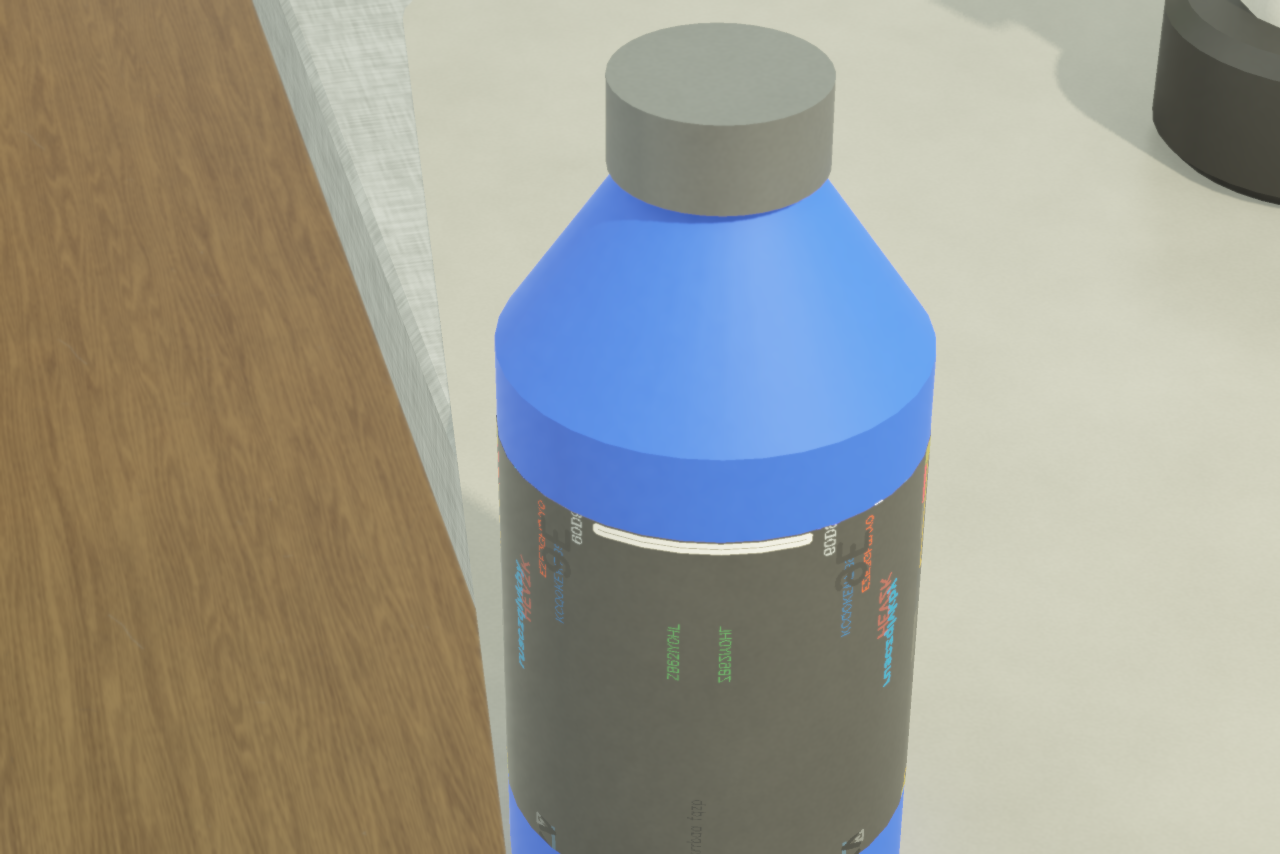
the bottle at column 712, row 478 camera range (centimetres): 35.3
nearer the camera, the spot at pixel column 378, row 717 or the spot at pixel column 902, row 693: spot at pixel column 902, row 693
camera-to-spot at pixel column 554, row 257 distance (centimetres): 37.0
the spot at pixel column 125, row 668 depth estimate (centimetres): 193.7
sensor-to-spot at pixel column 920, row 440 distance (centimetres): 37.2
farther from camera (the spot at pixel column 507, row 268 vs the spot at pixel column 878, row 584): spot at pixel column 507, row 268
